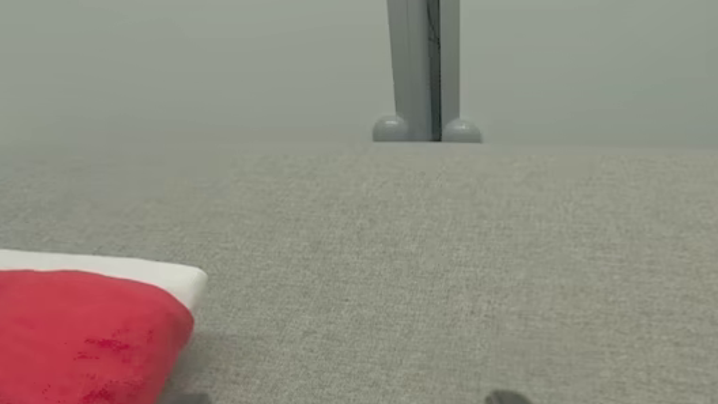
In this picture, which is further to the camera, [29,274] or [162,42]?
[162,42]

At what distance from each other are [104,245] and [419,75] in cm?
47.6

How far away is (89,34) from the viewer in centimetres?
78.7

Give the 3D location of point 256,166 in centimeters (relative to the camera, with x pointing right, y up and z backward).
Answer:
(-5.9, 1.9, -39.1)

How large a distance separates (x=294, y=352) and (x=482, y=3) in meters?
0.505

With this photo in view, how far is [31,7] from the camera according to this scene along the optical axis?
788 millimetres

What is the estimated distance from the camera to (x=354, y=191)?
349 millimetres

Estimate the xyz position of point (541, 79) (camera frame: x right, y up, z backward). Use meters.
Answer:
(0.171, 0.113, -0.685)

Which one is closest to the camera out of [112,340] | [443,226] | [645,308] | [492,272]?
[112,340]

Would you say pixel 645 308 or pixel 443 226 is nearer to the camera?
pixel 645 308

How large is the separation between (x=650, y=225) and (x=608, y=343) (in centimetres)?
8.7

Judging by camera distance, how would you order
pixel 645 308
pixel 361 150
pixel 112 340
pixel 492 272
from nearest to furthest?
pixel 112 340 → pixel 645 308 → pixel 492 272 → pixel 361 150

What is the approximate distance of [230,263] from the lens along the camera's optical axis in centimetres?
29.2

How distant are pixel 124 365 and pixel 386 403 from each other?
82mm

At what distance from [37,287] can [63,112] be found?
71.4 cm

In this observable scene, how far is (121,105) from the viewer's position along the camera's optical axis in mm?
827

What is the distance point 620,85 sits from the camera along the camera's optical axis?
66.6 cm

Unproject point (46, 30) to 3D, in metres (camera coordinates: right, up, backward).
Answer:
(-0.354, 0.190, -0.798)

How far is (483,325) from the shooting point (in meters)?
0.240

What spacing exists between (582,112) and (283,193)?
42.8 centimetres

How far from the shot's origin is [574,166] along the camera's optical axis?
0.369m

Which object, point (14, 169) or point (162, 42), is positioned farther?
point (162, 42)

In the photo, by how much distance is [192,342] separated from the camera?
24.5 cm
